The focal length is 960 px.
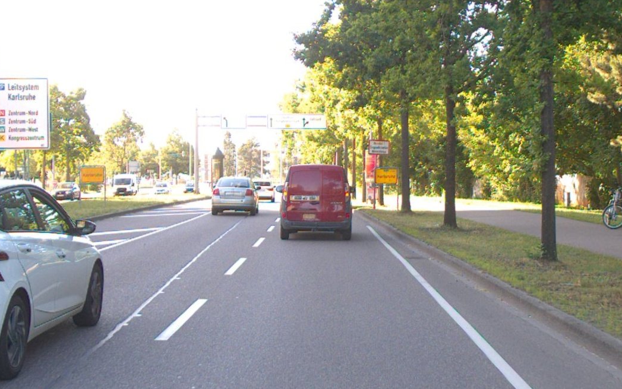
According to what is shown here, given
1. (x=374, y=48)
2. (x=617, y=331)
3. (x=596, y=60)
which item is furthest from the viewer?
(x=596, y=60)

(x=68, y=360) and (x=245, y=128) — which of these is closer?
(x=68, y=360)

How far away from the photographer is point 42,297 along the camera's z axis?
7.83 m

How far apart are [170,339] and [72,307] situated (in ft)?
3.03

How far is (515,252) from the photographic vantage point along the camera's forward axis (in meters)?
17.1

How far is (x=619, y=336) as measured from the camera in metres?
8.42

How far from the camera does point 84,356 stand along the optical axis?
8.12m

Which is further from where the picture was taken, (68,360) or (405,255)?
(405,255)

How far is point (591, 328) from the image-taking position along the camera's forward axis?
29.4 feet

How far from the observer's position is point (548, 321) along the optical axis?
10.2 meters

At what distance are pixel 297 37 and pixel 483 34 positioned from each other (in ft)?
36.8

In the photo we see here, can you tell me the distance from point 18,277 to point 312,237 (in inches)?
663

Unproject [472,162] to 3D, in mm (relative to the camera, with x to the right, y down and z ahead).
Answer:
(11866, -2253, 69801)

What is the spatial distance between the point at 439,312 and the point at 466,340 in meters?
1.90

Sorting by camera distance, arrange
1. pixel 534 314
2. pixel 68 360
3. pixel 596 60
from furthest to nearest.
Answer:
pixel 596 60, pixel 534 314, pixel 68 360

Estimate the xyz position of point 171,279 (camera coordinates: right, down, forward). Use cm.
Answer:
(-202, 118, 1414)

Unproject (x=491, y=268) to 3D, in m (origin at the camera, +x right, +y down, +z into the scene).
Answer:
(2.68, 1.05, 14.20)

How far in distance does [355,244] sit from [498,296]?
29.8 ft

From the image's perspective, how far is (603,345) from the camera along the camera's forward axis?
8.50 m

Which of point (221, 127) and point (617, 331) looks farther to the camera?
point (221, 127)

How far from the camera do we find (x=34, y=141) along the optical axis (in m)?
28.2

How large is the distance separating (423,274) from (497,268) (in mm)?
1349

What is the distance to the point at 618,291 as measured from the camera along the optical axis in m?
11.6
